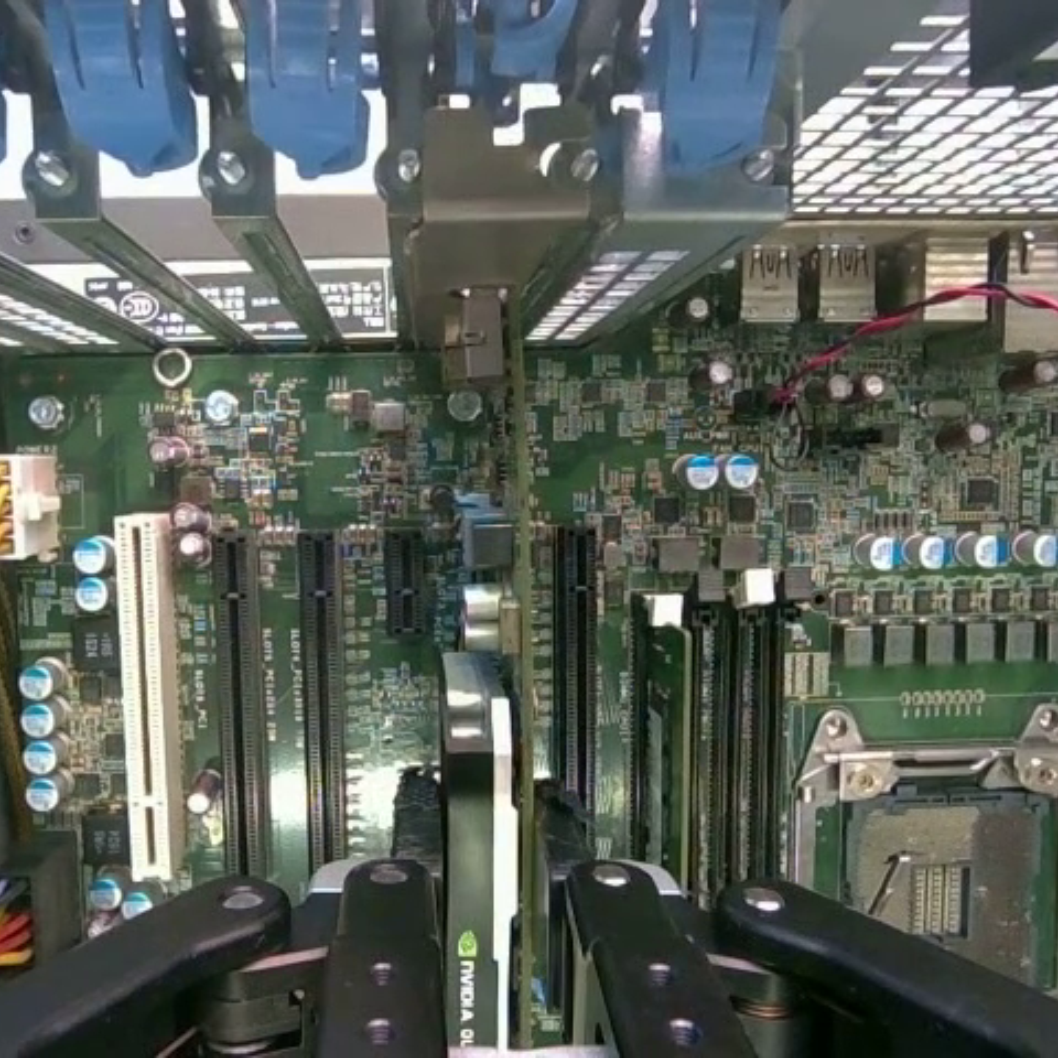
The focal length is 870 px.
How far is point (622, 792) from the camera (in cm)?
21.7
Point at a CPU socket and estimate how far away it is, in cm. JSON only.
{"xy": [937, 847], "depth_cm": 22.0}
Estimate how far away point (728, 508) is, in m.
0.214
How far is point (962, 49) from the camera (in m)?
0.101
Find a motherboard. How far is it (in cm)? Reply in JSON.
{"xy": [311, 441], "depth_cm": 20.9}
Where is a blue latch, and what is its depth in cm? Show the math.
Position in the image: (135, 91)
Opposite edges: (60, 98), (184, 65)
Apparent size = sqrt((184 - 60)^2 + (98 - 65)^2) = 128 px
Actual size: about 1.3 cm
Depth = focal length * actual size / apparent size = 870 * 1.3 / 128 = 8.8 cm
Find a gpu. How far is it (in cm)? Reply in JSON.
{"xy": [479, 739], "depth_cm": 14.2}
